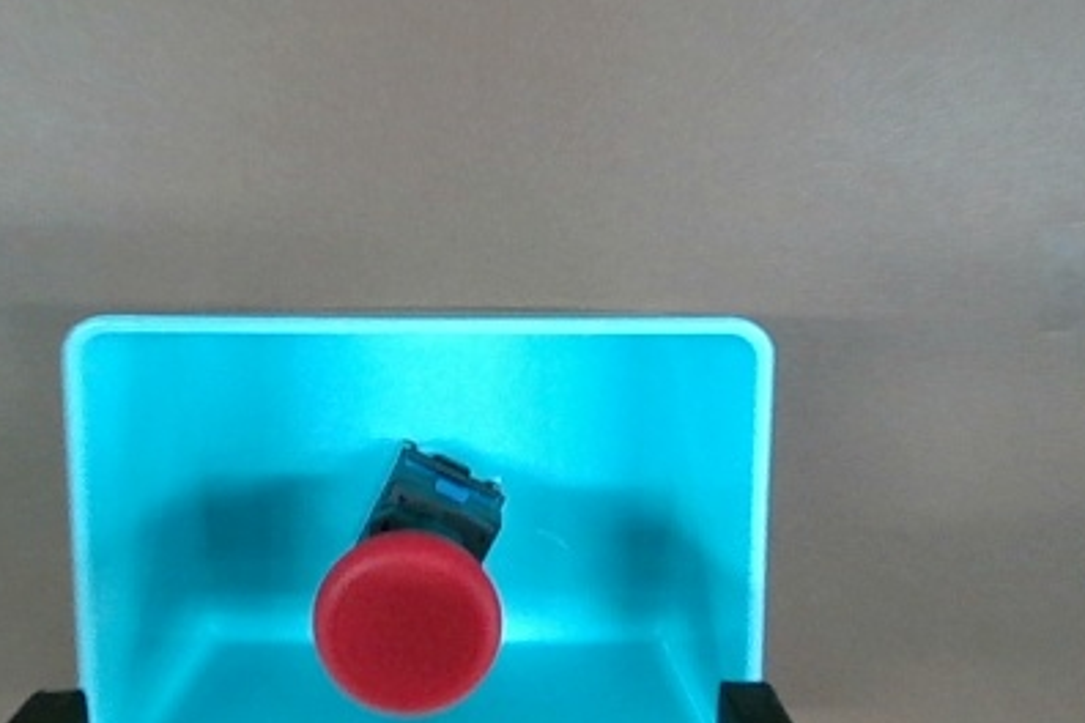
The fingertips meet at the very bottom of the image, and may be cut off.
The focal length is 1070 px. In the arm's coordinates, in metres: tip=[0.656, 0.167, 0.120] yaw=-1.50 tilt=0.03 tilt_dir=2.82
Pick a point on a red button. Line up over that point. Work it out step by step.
Red button: at (409, 620)
Where the gripper would land: (428, 596)
Error right in the image ≈ -0.003 m
Error up in the image ≈ -0.005 m
Image right, in the arm's axes = (cos(yaw), sin(yaw)) = (cos(-1.50), sin(-1.50)) = (0.071, -0.997)
Image up, in the arm's axes = (-sin(yaw), cos(yaw)) = (0.997, 0.071)
Move = error right × image right + error up × image up = -0.003 × (0.071, -0.997) + (-0.005) × (0.997, 0.071) = (-0.005, 0.003) m
Goal = tip + move = (0.656, 0.167) + (-0.005, 0.003) = (0.651, 0.170) m
Length of the move = √((-0.005)² + 0.003²) = 0.006 m
Lined up to begin with (within 0.02 m)? 0.006 < 0.02, so yes
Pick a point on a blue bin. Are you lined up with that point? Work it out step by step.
Blue bin: at (234, 442)
Where the gripper would land: (428, 596)
Error right in the image ≈ -0.058 m
Error up in the image ≈ 0.011 m
Image right, in the arm's axes = (cos(yaw), sin(yaw)) = (cos(-1.50), sin(-1.50)) = (0.071, -0.997)
Image up, in the arm's axes = (-sin(yaw), cos(yaw)) = (0.997, 0.071)
Move = error right × image right + error up × image up = -0.058 × (0.071, -0.997) + 0.011 × (0.997, 0.071) = (0.007, 0.059) m
Goal = tip + move = (0.656, 0.167) + (0.007, 0.059) = (0.663, 0.226) m
Length of the move = √(0.007² + 0.059²) = 0.059 m
Lined up (within 0.02 m)? 0.059 ≥ 0.02, so no
